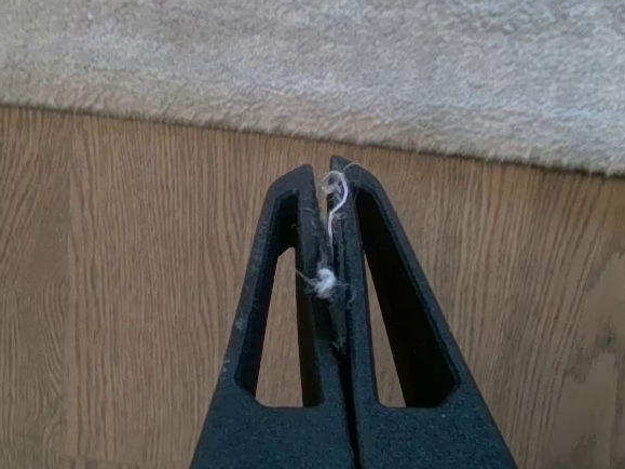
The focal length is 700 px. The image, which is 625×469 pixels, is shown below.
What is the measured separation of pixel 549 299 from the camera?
53.3 centimetres

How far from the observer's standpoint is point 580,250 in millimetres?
523

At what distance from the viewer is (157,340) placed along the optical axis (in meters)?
0.533

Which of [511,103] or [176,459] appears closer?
[511,103]

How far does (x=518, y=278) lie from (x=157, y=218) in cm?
26.9

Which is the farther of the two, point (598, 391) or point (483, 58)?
point (598, 391)

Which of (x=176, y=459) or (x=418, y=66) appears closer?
(x=418, y=66)

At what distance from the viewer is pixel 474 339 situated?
0.538m

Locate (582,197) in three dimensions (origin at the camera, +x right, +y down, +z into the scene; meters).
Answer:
(0.190, -0.026, 0.512)

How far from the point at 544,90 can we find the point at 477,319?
0.566 ft

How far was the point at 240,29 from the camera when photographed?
46.3cm

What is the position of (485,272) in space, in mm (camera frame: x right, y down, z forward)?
(125, 28, 525)

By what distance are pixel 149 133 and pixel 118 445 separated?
257 millimetres

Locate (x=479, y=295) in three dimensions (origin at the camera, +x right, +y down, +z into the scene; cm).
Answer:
(12.2, 4.5, 52.9)

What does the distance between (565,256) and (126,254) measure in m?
0.322

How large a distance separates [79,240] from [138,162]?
0.249 feet

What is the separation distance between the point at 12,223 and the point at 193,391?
190 mm

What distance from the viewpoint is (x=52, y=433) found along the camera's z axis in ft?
1.825

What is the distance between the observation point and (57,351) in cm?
53.6

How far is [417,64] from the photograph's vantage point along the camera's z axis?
472 millimetres

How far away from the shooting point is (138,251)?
513 mm
